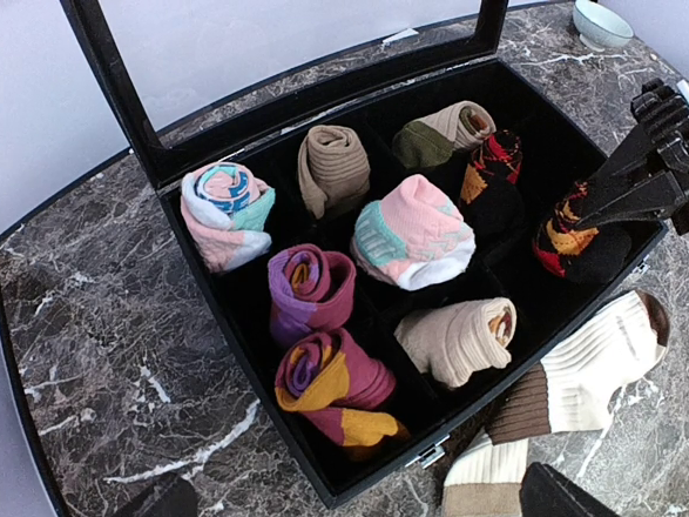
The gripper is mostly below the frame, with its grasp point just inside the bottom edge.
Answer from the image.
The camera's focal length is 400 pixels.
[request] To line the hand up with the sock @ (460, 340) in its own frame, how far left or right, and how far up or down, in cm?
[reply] right by 6.0, then down by 3.4
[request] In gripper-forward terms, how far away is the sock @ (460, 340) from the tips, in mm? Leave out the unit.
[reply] 130
